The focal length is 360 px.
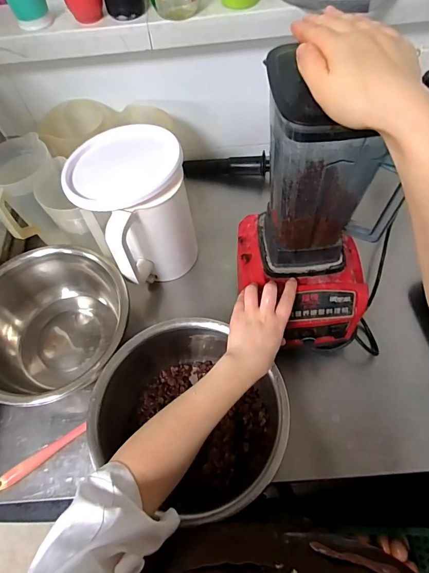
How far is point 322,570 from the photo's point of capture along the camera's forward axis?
25.7 cm

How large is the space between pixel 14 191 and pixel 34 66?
1.079 ft

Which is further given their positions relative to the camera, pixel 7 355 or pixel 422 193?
pixel 7 355

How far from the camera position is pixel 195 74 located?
807 millimetres

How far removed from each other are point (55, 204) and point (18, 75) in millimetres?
357

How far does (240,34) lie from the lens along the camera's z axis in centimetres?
66.8

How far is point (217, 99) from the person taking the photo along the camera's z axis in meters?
0.862

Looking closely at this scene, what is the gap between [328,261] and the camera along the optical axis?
0.556 meters

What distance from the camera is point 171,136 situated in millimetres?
622

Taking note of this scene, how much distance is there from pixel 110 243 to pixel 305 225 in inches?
12.17

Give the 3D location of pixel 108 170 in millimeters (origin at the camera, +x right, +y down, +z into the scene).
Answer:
(-184, -201, 621)

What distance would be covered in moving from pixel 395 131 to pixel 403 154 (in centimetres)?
1.8

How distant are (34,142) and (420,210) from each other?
72.3 centimetres

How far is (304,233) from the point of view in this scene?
1.612 feet

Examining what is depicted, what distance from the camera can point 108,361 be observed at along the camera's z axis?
1.886 feet

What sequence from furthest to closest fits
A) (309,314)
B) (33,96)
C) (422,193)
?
(33,96) > (309,314) > (422,193)

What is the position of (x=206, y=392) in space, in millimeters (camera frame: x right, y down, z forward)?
(-10, 129, 434)

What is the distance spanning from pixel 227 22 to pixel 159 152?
0.922 ft

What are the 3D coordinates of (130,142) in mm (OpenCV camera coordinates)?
(-149, -255, 633)

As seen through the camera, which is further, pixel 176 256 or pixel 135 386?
pixel 176 256

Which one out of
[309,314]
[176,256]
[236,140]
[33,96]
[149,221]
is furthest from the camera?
[236,140]

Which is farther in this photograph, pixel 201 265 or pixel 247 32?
pixel 201 265

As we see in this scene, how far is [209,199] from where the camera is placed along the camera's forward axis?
2.832 ft
